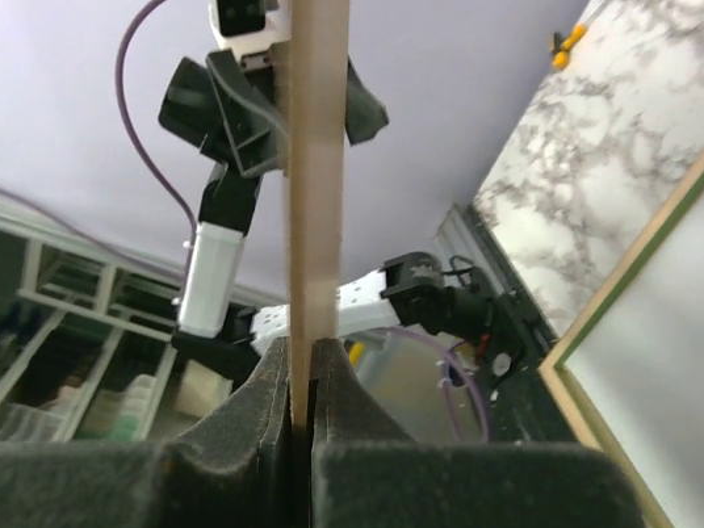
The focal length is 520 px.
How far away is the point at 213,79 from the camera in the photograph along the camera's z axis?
0.411m

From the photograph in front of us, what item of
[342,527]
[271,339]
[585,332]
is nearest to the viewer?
[342,527]

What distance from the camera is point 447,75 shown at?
0.810m

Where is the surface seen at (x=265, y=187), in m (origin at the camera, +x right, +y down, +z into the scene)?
(-0.148, -0.131, 0.883)

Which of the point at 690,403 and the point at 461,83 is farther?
the point at 461,83

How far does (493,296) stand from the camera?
0.693 meters

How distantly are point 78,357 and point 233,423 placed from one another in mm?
2853

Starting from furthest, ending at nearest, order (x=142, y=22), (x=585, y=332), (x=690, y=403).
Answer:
(x=142, y=22) > (x=585, y=332) > (x=690, y=403)

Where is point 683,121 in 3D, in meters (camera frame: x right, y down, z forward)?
(0.307, -0.132, 0.487)

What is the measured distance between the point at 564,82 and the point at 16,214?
881mm

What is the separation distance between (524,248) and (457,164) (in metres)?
0.268

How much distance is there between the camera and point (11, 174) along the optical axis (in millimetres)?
827

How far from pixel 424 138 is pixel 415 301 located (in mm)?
345

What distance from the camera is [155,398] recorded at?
2585mm

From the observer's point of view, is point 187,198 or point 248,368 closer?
point 248,368

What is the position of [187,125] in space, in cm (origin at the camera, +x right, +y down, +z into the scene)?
(-15.9, -13.4, 49.5)

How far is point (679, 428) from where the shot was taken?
0.384 m

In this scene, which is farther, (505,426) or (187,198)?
(187,198)

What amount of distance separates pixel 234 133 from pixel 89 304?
259.3 cm

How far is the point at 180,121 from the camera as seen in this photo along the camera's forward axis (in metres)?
0.492

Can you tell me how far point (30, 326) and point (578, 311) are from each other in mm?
2859

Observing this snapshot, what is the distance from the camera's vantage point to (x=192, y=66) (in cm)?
47.3

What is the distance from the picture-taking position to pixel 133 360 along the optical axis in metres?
2.743
